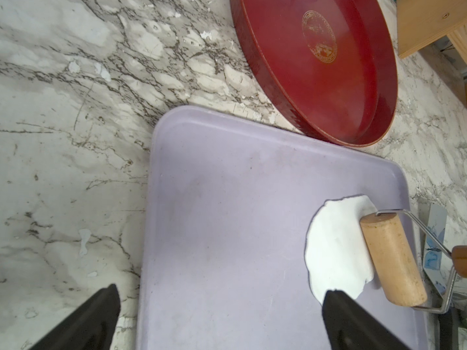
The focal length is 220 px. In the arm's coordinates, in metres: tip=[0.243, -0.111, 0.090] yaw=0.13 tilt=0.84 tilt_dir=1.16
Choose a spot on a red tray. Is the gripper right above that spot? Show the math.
Red tray: at (312, 27)
Spot straight below the gripper: (167, 270)
Gap right in the picture ≈ 0.179 m
Gap up in the picture ≈ 0.275 m
Picture right, in the arm's axes = (cos(yaw), sin(yaw)) = (cos(0.13), sin(0.13)) = (0.992, 0.130)
Picture up, in the arm's axes = (-sin(yaw), cos(yaw)) = (-0.130, 0.992)
Move = gap right × picture right + gap up × picture up = 0.179 × (0.992, 0.130) + 0.275 × (-0.130, 0.992) = (0.142, 0.296) m
New position = tip + move = (0.243, -0.111) + (0.142, 0.296) = (0.385, 0.185) m
Length of the move = √(0.142² + 0.296²) = 0.328 m
Lined up (within 0.02 m)? 0.328 ≥ 0.02, so no
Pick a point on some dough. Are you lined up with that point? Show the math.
Dough: at (338, 260)
Spot straight below the gripper: (167, 270)
Gap right in the picture ≈ 0.195 m
Gap up in the picture ≈ -0.004 m
Picture right, in the arm's axes = (cos(yaw), sin(yaw)) = (cos(0.13), sin(0.13)) = (0.992, 0.130)
Picture up, in the arm's axes = (-sin(yaw), cos(yaw)) = (-0.130, 0.992)
Move = gap right × picture right + gap up × picture up = 0.195 × (0.992, 0.130) + (-0.004) × (-0.130, 0.992) = (0.194, 0.021) m
New position = tip + move = (0.243, -0.111) + (0.194, 0.021) = (0.437, -0.090) m
Length of the move = √(0.194² + 0.021²) = 0.195 m
Lined up (within 0.02 m)? 0.195 ≥ 0.02, so no
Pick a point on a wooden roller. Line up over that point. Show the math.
Wooden roller: at (384, 233)
Spot straight below the gripper: (167, 270)
Gap right in the picture ≈ 0.239 m
Gap up in the picture ≈ 0.023 m
Picture right, in the arm's axes = (cos(yaw), sin(yaw)) = (cos(0.13), sin(0.13)) = (0.992, 0.130)
Picture up, in the arm's axes = (-sin(yaw), cos(yaw)) = (-0.130, 0.992)
Move = gap right × picture right + gap up × picture up = 0.239 × (0.992, 0.130) + 0.023 × (-0.130, 0.992) = (0.234, 0.054) m
New position = tip + move = (0.243, -0.111) + (0.234, 0.054) = (0.477, -0.057) m
Length of the move = √(0.234² + 0.054²) = 0.240 m
Already lined up (within 0.02 m)? 0.240 ≥ 0.02, so no
